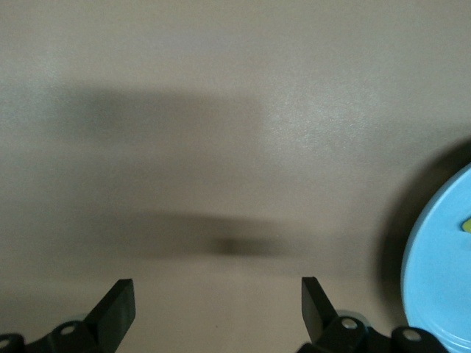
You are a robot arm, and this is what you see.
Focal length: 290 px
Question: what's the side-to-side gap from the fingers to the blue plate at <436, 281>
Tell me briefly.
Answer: Roughly 163 mm to the right.

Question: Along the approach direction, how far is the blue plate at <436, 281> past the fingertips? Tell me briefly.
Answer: 47 mm more.

